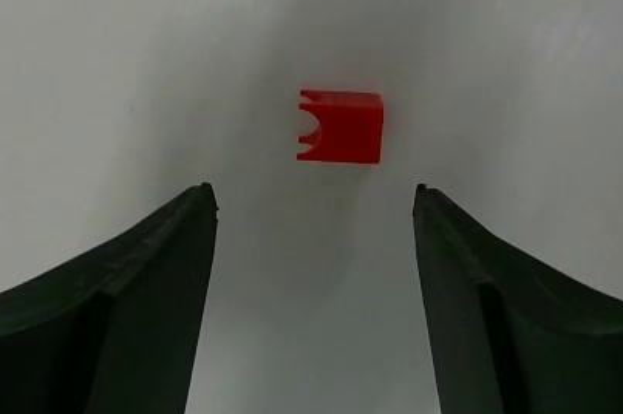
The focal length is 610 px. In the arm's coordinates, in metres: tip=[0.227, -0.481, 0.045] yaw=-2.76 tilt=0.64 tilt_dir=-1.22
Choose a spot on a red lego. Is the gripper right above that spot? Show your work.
Red lego: pixel (350, 116)
Spot straight below the gripper: (313, 164)
Error right in the picture ≈ 0.010 m
Error up in the picture ≈ 0.017 m
Picture right, in the arm's axes = (cos(yaw), sin(yaw)) = (cos(-2.76), sin(-2.76)) = (-0.928, -0.372)
Picture up, in the arm's axes = (-sin(yaw), cos(yaw)) = (0.372, -0.928)
Move = error right × picture right + error up × picture up = 0.010 × (-0.928, -0.372) + 0.017 × (0.372, -0.928) = (-0.003, -0.019) m
New position = tip + move = (0.227, -0.481) + (-0.003, -0.019) = (0.224, -0.500) m
Length of the move = √((-0.003)² + (-0.019)²) = 0.019 m
Lined up (within 0.02 m)? 0.019 < 0.02, so yes
